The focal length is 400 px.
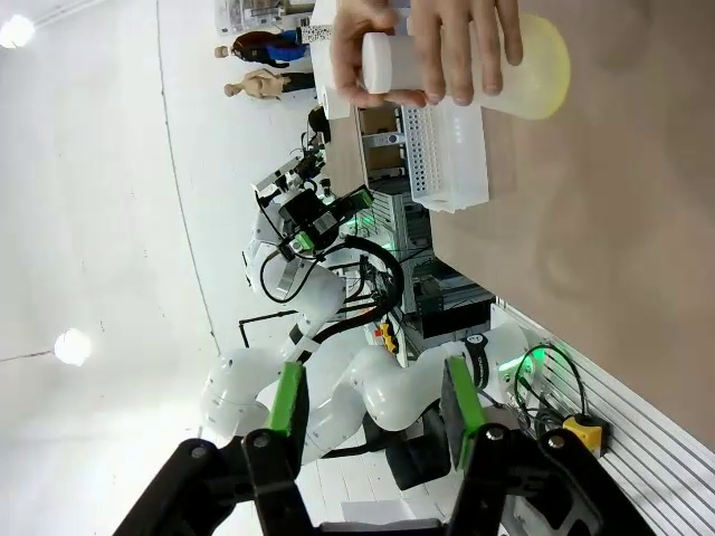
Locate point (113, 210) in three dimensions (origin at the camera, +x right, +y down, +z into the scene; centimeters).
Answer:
(-260.4, -66.5, 369.2)

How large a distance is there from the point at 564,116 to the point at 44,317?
5.19 metres

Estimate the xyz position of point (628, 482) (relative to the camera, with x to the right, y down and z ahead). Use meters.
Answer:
(0.488, 0.381, 0.546)

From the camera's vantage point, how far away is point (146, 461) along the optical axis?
298.0 cm

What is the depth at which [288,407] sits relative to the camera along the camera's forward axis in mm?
125

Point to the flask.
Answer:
[539, 76]

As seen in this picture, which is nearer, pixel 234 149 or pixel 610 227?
pixel 610 227

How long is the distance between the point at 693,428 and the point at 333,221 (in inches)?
20.52

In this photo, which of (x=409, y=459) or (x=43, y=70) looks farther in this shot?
(x=43, y=70)

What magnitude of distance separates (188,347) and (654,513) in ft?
14.97

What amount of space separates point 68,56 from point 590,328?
4.97 meters

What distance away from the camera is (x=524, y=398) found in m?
0.84

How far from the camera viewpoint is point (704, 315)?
281 millimetres

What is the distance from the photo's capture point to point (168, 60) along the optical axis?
135.56 inches

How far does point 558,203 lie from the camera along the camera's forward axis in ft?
1.60

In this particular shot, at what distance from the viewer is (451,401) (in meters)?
0.13

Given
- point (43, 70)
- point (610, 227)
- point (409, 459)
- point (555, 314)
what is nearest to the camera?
point (610, 227)

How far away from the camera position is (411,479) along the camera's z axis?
228.4cm
